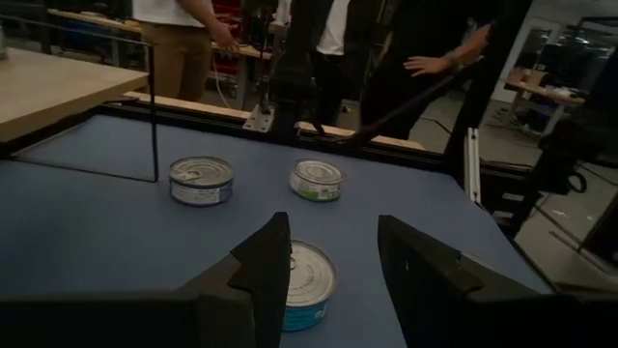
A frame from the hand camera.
Pixel (289, 332) and pixel (507, 15) differ in depth, and the closer of them is pixel (289, 332).
Pixel (480, 174) and pixel (374, 271) differ in depth, and the closer of them is pixel (374, 271).
Pixel (159, 237) and pixel (573, 238) differ in depth, and the closer of them is pixel (159, 237).
Seen from the camera, pixel (554, 251) lies at a depth of 207.4 cm.
Going straight from pixel (374, 271) to pixel (573, 238) covers 268.6 cm.
